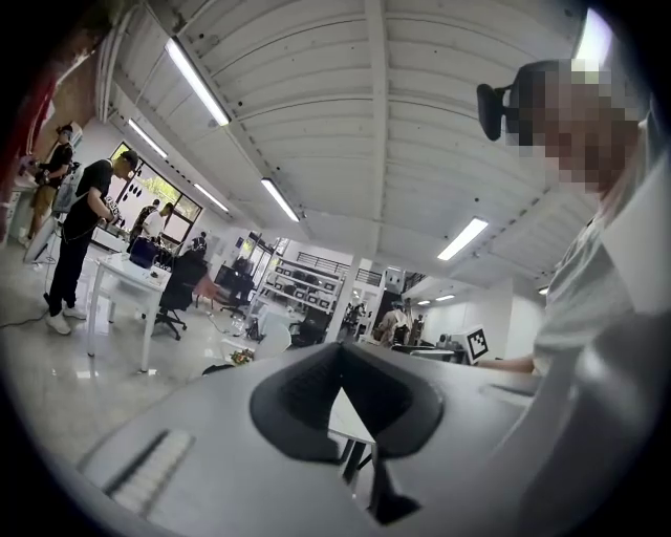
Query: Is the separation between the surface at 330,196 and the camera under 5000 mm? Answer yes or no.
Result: Yes
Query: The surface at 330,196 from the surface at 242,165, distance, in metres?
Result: ~1.829 m
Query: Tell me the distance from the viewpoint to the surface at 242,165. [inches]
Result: ~95.4 in
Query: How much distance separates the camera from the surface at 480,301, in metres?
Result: ~3.511 m
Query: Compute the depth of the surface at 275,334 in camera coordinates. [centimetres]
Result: ~109.3 cm
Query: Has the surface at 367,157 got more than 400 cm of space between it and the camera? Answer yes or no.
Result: No
